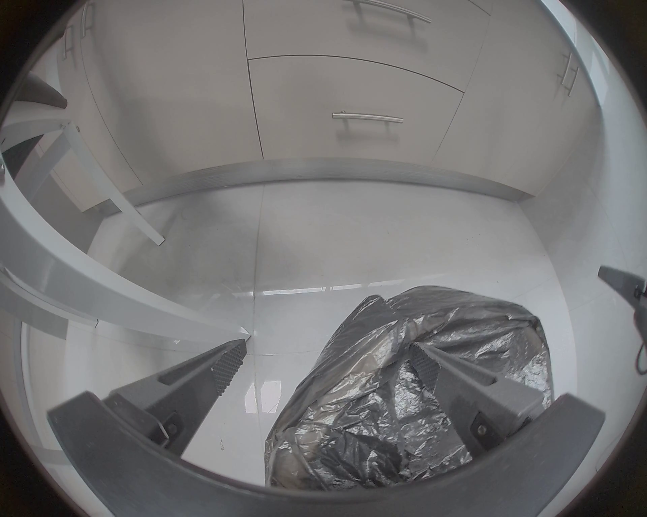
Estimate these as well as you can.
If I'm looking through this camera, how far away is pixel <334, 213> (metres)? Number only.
0.455
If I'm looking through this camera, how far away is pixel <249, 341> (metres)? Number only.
0.290
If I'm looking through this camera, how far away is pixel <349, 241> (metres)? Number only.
0.413
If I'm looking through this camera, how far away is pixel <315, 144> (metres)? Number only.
0.361
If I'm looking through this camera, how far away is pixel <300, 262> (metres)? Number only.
0.379
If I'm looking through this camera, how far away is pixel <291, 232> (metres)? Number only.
0.416
